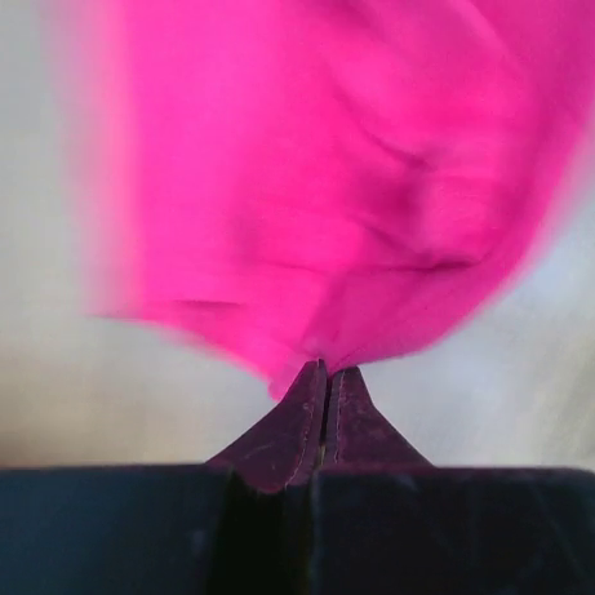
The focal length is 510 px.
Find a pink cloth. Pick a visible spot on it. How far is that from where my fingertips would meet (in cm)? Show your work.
Where the fingertips would meet: pixel (333, 372), depth ≈ 14.9 cm
Pink cloth: pixel (322, 174), depth ≈ 18.5 cm
Ahead = object depth - fingertip depth = 18.5 - 14.9 = 3.6 cm
Right of the fingertips ≈ -0.6 cm
Down from the fingertips ≈ -6.8 cm
Straight-line distance = √(ahead² + right² + down²) = √(3.6² + (-0.6)² + (-6.8)²) = 7.7 cm
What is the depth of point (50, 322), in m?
0.230
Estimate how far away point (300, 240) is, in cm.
19.6
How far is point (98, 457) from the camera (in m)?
0.257
